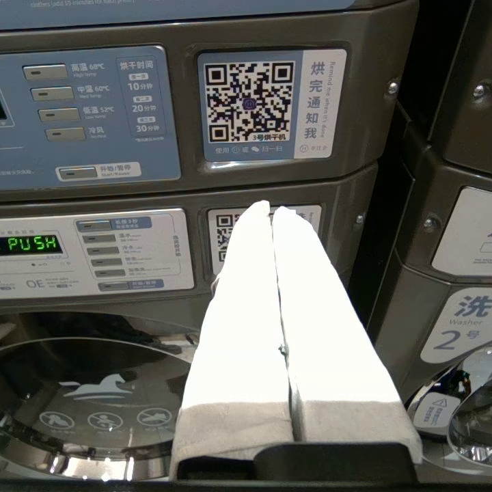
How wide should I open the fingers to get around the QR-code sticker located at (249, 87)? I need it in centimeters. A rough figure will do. approximately 6 cm
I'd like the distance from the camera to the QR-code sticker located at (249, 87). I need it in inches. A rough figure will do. approximately 12 in
